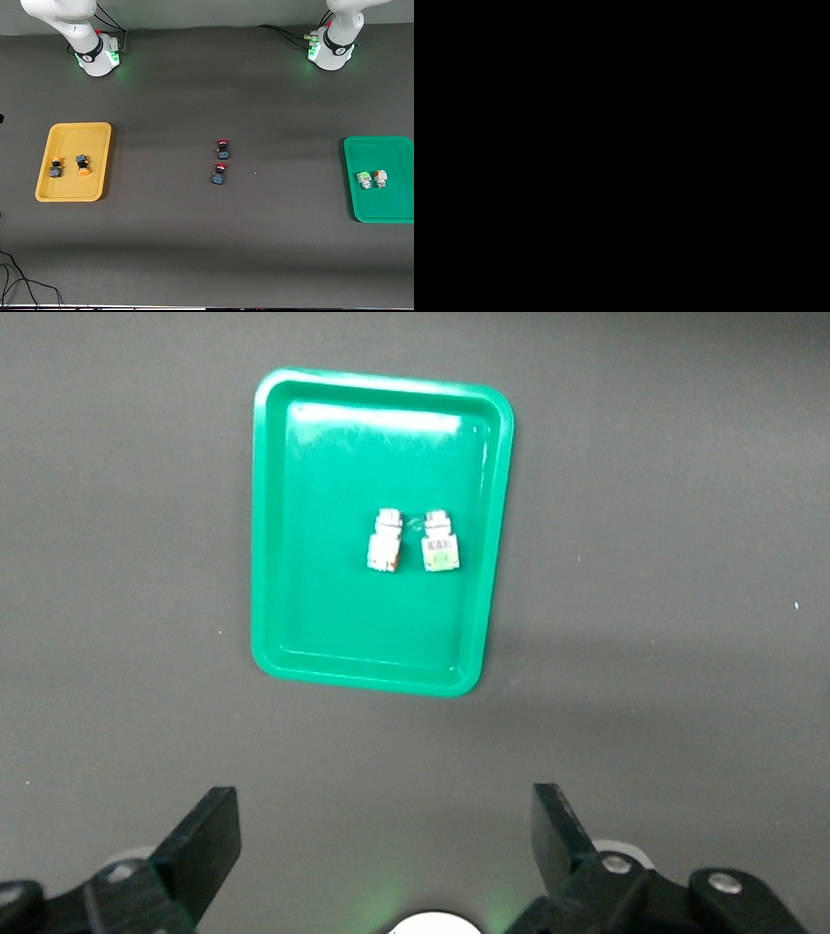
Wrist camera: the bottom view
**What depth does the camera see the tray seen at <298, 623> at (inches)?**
Maybe 23.4 inches.

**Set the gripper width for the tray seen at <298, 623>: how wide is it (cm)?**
Probably around 26.2 centimeters.

